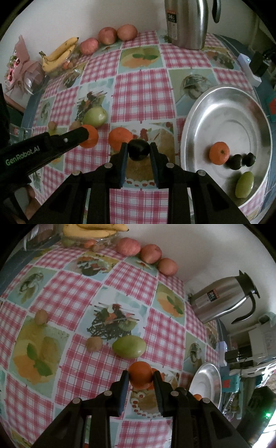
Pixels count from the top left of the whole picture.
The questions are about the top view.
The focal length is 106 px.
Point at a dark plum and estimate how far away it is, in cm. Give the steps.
Location: (139, 149)
Opposite edges: (138, 138), (139, 161)
Apparent size = √((139 − 138)² + (161 − 138)²) = 23 px
Physical size ≈ 2.6 cm
Distance = focal length × physical size / apparent size = 106 × 2.6 / 23 = 12.0 cm
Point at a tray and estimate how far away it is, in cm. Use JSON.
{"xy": [194, 110], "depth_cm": 13.9}
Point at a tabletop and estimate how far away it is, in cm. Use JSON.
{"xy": [143, 89], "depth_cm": 20.7}
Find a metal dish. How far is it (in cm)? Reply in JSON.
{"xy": [203, 103], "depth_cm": 14.5}
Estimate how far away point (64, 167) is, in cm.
18.5
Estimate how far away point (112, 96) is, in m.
0.219
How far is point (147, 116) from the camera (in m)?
0.186
